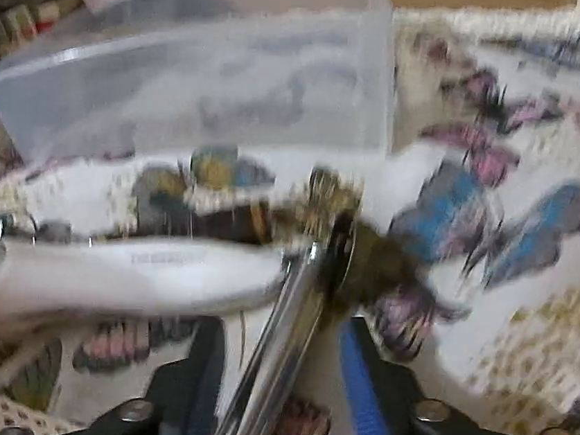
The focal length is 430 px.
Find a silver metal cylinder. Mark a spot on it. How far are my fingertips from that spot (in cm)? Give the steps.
Where the fingertips would meet: pixel (283, 345), depth ≈ 12.9 cm
Silver metal cylinder: pixel (269, 375), depth ≈ 12.2 cm
Ahead = object depth − fingertip depth = 12.2 − 12.9 = -0.7 cm
Right of the fingertips ≈ -0.4 cm
Down from the fingertips ≈ 0.7 cm
Total distance = √(ahead² + right² + down²) = √((-0.7)² + (-0.4)² + 0.7²) = 1.1 cm
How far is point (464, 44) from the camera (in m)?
0.308
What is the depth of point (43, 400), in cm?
13.5
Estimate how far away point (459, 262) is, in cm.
15.7
